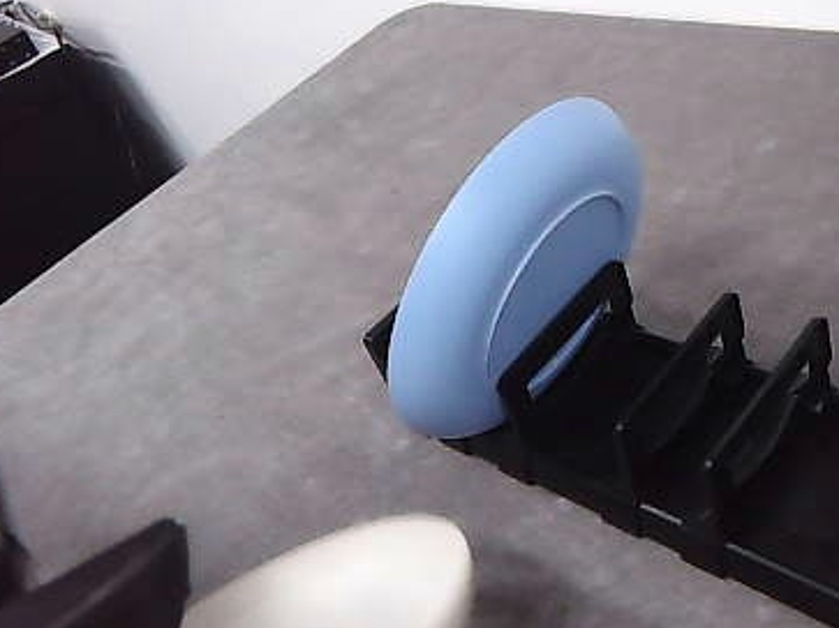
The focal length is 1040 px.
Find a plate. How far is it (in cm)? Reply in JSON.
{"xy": [544, 211], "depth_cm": 48.8}
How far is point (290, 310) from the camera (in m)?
0.778
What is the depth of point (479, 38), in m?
1.040
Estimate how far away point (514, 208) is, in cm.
47.4
